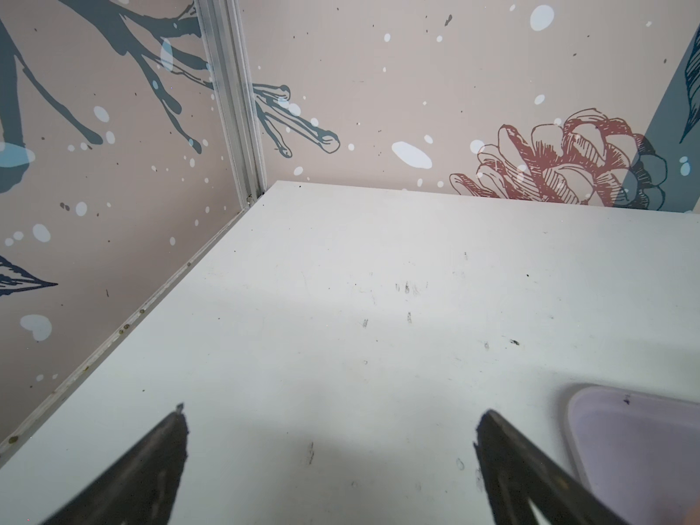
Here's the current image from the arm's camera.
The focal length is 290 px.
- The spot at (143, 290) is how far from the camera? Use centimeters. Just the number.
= 34.3
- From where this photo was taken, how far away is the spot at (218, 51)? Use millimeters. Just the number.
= 398
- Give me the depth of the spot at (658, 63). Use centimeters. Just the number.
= 35.6
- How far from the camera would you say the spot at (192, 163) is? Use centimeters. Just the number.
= 39.5
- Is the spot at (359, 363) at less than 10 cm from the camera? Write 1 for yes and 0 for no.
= 0
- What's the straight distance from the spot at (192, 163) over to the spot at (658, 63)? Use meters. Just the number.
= 0.578
